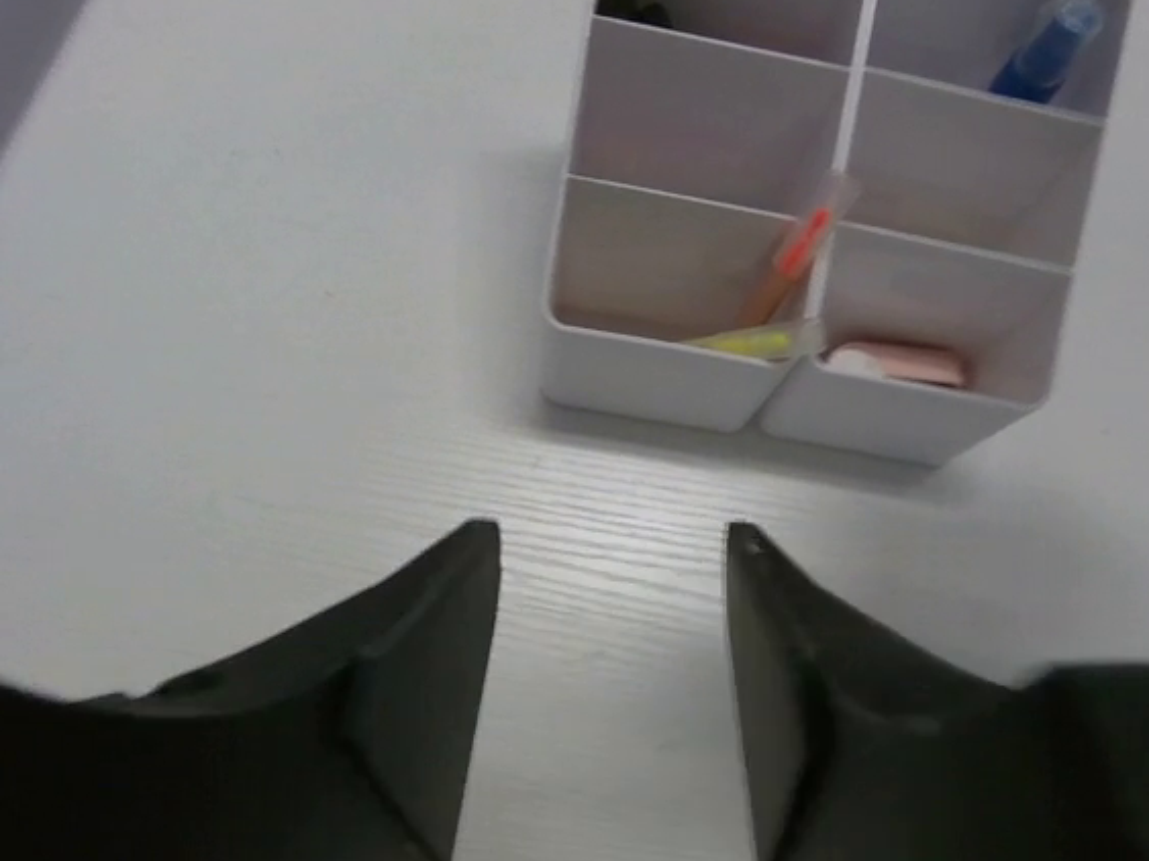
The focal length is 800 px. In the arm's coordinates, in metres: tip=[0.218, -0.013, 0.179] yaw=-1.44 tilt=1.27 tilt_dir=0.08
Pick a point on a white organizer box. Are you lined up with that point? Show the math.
White organizer box: at (654, 384)
Spot straight below the gripper: (555, 655)
Gap right in the picture ≈ 0.032 m
Gap up in the picture ≈ 0.099 m
Picture right, in the arm's axes = (cos(yaw), sin(yaw)) = (cos(-1.44), sin(-1.44)) = (0.130, -0.991)
Picture up, in the arm's axes = (-sin(yaw), cos(yaw)) = (0.991, 0.130)
Move = gap right × picture right + gap up × picture up = 0.032 × (0.130, -0.991) + 0.099 × (0.991, 0.130) = (0.102, -0.019) m
Target = tip + move = (0.218, -0.013) + (0.102, -0.019) = (0.320, -0.032) m
Length of the move = √(0.102² + (-0.019)²) = 0.104 m
Lined up (within 0.02 m)? 0.104 ≥ 0.02, so no
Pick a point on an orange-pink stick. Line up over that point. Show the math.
Orange-pink stick: at (805, 258)
Spot straight below the gripper: (555, 655)
Gap right in the picture ≈ 0.077 m
Gap up in the picture ≈ 0.127 m
Picture right, in the arm's axes = (cos(yaw), sin(yaw)) = (cos(-1.44), sin(-1.44)) = (0.130, -0.991)
Picture up, in the arm's axes = (-sin(yaw), cos(yaw)) = (0.991, 0.130)
Move = gap right × picture right + gap up × picture up = 0.077 × (0.130, -0.991) + 0.127 × (0.991, 0.130) = (0.136, -0.060) m
Target = tip + move = (0.218, -0.013) + (0.136, -0.060) = (0.354, -0.073) m
Length of the move = √(0.136² + (-0.060)²) = 0.149 m
Lined up already (within 0.02 m)? 0.149 ≥ 0.02, so no
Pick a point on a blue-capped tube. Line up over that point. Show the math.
Blue-capped tube: at (1052, 43)
Spot straight below the gripper: (555, 655)
Gap right in the picture ≈ 0.161 m
Gap up in the picture ≈ 0.200 m
Picture right, in the arm's axes = (cos(yaw), sin(yaw)) = (cos(-1.44), sin(-1.44)) = (0.130, -0.991)
Picture up, in the arm's axes = (-sin(yaw), cos(yaw)) = (0.991, 0.130)
Move = gap right × picture right + gap up × picture up = 0.161 × (0.130, -0.991) + 0.200 × (0.991, 0.130) = (0.219, -0.134) m
Target = tip + move = (0.218, -0.013) + (0.219, -0.134) = (0.437, -0.147) m
Length of the move = √(0.219² + (-0.134)²) = 0.257 m
Lined up already (within 0.02 m)? 0.257 ≥ 0.02, so no
